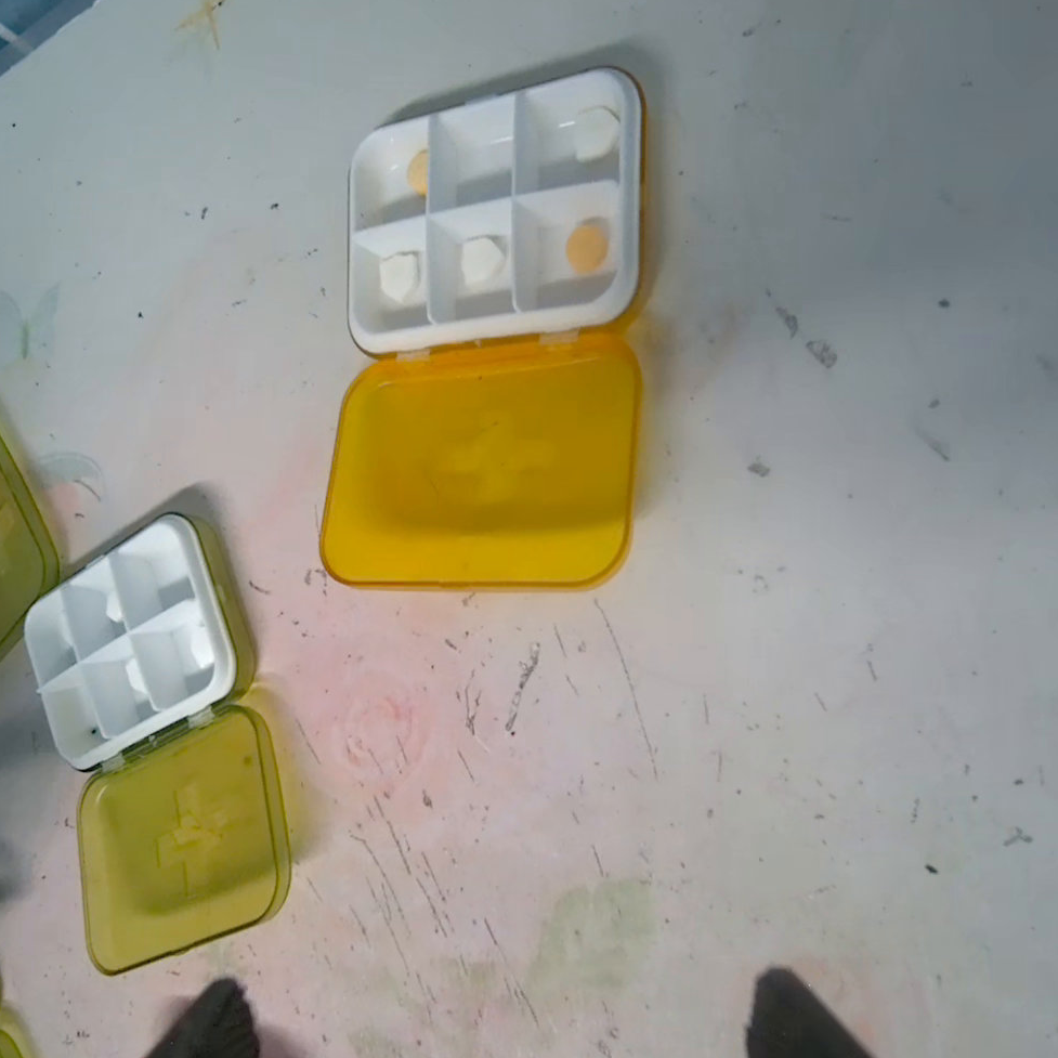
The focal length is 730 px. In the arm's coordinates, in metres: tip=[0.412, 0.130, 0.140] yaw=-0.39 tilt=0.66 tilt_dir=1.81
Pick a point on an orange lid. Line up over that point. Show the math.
Orange lid: at (481, 478)
Where the gripper would land: (668, 799)
Gap right in the picture: about -0.055 m
Gap up in the picture: about 0.089 m
Picture right, in the arm's axes = (cos(yaw), sin(yaw)) = (cos(-0.39), sin(-0.39)) = (0.925, -0.380)
Picture up, in the arm's axes = (-sin(yaw), cos(yaw)) = (0.380, 0.925)
Move = gap right * picture right + gap up * picture up = -0.055 * (0.925, -0.380) + 0.089 * (0.380, 0.925) = (-0.017, 0.103) m
Goal = tip + move = (0.412, 0.130) + (-0.017, 0.103) = (0.395, 0.233) m
Distance to move = sqrt((-0.017)^2 + 0.103^2) = 0.104 m
Lined up to begin with (within 0.02 m)? 0.104 >= 0.02, so no
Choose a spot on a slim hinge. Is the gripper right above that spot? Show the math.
Slim hinge: at (560, 339)
Where the gripper would land: (668, 799)
Gap right in the picture: about -0.028 m
Gap up in the picture: about 0.126 m
Picture right, in the arm's axes = (cos(yaw), sin(yaw)) = (cos(-0.39), sin(-0.39)) = (0.925, -0.380)
Picture up, in the arm's axes = (-sin(yaw), cos(yaw)) = (0.380, 0.925)
Move = gap right * picture right + gap up * picture up = -0.028 * (0.925, -0.380) + 0.126 * (0.380, 0.925) = (0.022, 0.127) m
Goal = tip + move = (0.412, 0.130) + (0.022, 0.127) = (0.434, 0.257) m
Distance to move = sqrt(0.022^2 + 0.127^2) = 0.129 m
Lined up (within 0.02 m)? 0.129 >= 0.02, so no
